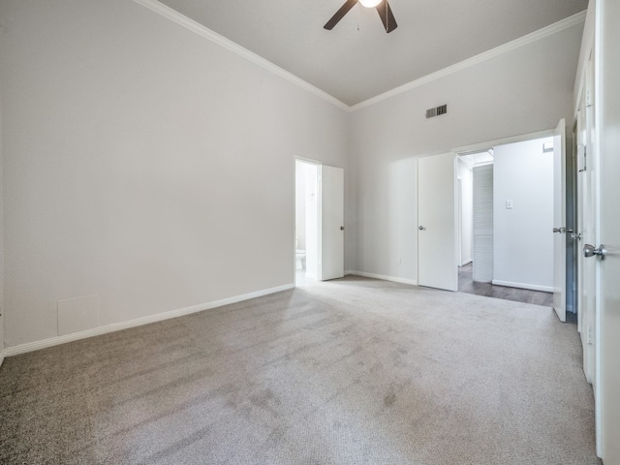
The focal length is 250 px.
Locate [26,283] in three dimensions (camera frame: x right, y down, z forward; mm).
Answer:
(-2261, 406, 2014)

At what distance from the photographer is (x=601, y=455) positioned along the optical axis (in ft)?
3.44

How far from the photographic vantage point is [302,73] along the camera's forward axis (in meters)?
3.87

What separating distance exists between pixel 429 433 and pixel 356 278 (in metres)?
3.52

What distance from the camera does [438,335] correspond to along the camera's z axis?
228 centimetres

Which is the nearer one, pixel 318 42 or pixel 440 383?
pixel 440 383

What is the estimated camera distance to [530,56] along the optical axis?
120 inches

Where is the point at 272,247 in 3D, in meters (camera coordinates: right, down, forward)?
(-0.55, 0.22, 3.73)

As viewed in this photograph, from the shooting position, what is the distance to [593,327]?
1412mm

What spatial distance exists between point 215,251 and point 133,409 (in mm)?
1874

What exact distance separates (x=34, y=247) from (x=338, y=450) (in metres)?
2.67

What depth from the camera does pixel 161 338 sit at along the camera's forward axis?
2256mm

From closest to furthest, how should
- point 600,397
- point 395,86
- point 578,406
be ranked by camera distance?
point 600,397 < point 578,406 < point 395,86

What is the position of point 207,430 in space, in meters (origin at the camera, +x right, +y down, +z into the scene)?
(-0.50, 0.97, 1.24)

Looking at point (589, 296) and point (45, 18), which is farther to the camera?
point (45, 18)

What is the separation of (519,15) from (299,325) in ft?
13.3

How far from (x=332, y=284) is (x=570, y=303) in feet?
9.69

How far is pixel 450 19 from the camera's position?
110 inches

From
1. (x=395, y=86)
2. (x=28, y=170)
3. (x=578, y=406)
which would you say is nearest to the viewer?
(x=578, y=406)

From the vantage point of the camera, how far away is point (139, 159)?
99.8 inches

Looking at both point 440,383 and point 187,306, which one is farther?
point 187,306

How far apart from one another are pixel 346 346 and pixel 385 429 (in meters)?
0.85

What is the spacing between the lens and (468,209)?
6.49 metres
